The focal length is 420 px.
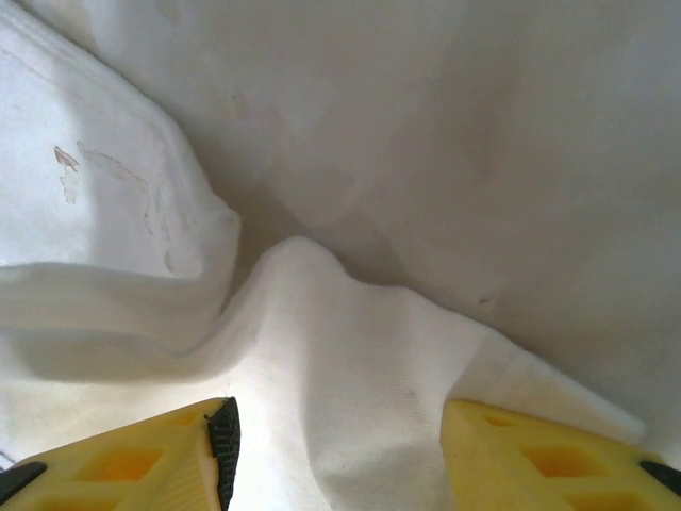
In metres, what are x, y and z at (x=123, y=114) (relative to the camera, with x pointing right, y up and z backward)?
(-0.050, 0.033, -0.095)

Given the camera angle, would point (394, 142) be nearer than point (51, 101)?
Yes

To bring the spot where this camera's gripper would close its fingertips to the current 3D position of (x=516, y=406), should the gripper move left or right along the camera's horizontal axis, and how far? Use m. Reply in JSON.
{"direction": "right", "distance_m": 0.031}

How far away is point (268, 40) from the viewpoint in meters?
0.072

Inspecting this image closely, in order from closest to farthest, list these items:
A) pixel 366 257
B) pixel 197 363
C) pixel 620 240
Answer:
pixel 620 240, pixel 366 257, pixel 197 363

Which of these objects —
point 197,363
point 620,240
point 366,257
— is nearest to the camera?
point 620,240

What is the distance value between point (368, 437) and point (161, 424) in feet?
0.143

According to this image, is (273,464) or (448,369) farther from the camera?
(273,464)

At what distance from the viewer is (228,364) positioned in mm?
105

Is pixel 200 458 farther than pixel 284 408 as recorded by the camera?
No

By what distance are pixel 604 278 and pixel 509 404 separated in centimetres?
2.8

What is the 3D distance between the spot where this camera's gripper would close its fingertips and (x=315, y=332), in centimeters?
2.1

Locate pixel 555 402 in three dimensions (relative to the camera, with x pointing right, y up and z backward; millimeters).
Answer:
(38, -25, -73)

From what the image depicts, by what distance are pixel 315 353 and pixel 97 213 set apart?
0.247ft

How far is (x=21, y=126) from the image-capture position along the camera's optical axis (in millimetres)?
115

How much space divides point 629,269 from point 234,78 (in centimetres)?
7.4

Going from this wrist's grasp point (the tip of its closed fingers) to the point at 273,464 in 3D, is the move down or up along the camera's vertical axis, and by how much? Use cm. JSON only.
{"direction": "down", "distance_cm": 2.1}

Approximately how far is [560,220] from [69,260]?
142mm

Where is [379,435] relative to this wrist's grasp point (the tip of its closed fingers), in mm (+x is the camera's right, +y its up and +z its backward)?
(8, -4, 1)

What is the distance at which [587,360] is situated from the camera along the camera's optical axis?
0.232 ft

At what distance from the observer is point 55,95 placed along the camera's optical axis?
103 mm

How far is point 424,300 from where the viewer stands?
0.079 m

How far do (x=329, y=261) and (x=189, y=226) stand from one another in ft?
0.116

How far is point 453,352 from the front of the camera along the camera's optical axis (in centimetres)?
7.8

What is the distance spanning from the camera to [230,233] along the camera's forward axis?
92mm

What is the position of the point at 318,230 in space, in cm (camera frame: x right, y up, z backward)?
(-0.4, 0.6, -8.5)

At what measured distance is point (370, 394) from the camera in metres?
0.090
